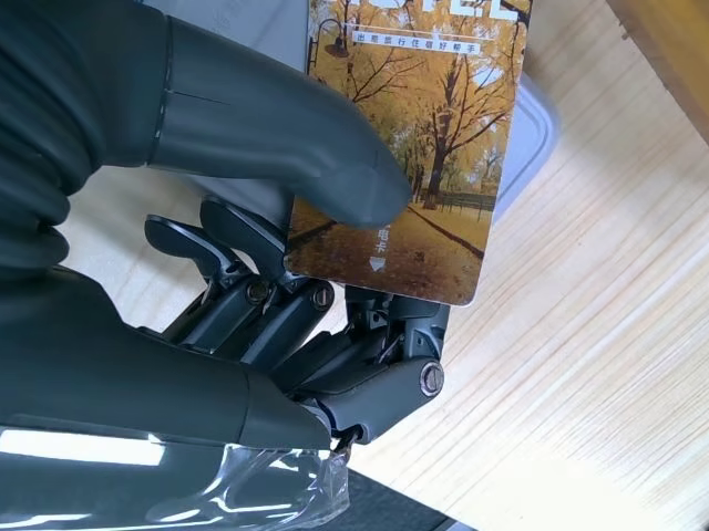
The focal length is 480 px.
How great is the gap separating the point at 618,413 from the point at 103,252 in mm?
280

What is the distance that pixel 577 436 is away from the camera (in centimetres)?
26.2

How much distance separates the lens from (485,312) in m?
0.236

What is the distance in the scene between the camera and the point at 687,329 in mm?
245

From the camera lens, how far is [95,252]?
8.73 inches

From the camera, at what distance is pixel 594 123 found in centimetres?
21.1

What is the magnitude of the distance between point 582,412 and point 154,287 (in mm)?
234

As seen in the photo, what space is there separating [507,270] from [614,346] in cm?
7.8

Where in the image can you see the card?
(417,144)

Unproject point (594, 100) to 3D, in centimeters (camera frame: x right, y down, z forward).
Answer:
(10.9, -7.5, 20.8)

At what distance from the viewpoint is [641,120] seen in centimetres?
21.1

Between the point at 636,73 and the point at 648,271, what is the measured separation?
98 millimetres

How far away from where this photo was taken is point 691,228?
228 mm

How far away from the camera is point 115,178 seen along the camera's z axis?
8.24 inches

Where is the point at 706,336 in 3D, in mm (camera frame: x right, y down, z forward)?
(196, 40, 246)
